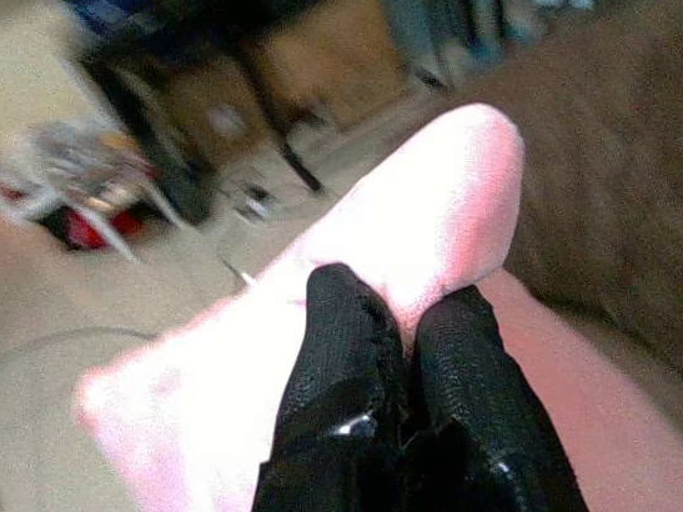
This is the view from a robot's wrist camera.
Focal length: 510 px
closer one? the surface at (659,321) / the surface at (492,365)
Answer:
Comparing the surface at (659,321) with the surface at (492,365), the nearer to the camera is the surface at (492,365).
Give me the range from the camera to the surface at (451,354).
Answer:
The camera is separated from the surface at (451,354) by 7.0 cm.
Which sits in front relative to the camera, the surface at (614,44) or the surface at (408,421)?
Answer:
Of the two, the surface at (614,44) and the surface at (408,421), the one nearest the camera is the surface at (408,421).
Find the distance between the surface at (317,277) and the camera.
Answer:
The range from the camera to the surface at (317,277) is 8.8 cm.
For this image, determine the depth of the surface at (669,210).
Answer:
Along the camera's viewing axis, the surface at (669,210) is 47.3 cm out.
